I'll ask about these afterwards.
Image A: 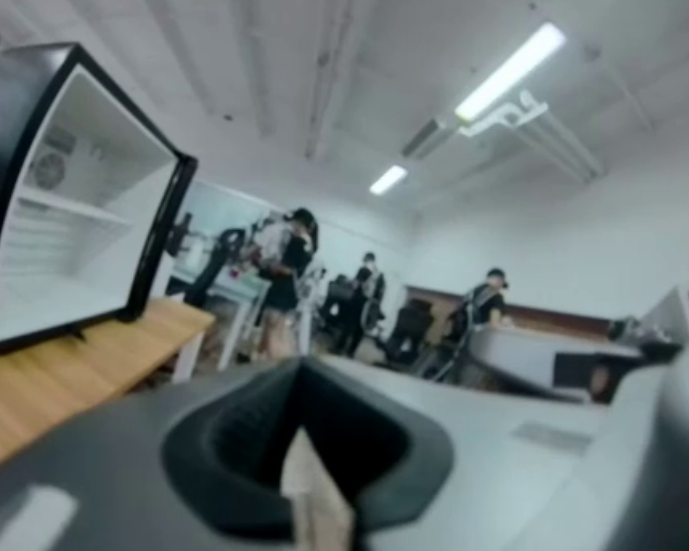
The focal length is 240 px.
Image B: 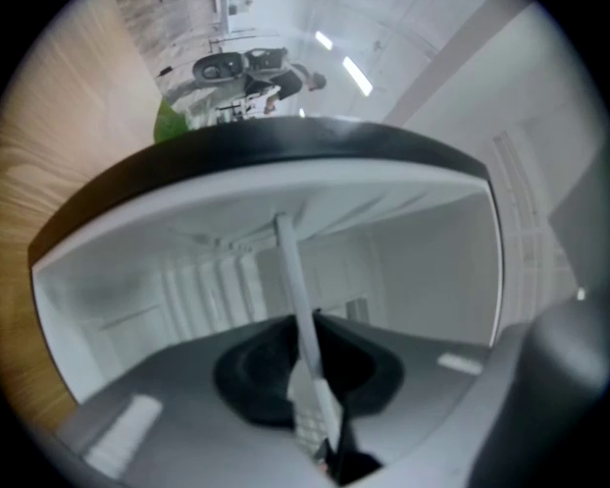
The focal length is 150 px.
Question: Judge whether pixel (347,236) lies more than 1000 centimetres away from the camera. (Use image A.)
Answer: No

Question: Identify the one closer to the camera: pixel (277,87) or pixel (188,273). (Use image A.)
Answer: Pixel (188,273)

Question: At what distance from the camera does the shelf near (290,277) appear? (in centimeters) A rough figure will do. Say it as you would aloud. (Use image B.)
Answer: Eight centimetres

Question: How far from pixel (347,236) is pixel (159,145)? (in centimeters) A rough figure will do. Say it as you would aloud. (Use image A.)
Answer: Four hundred eighty centimetres

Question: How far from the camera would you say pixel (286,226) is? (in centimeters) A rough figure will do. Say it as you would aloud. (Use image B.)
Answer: Eight centimetres

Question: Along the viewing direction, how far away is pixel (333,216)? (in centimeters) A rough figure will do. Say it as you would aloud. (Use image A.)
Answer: Five hundred four centimetres

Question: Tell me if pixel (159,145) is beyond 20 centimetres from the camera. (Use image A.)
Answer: Yes

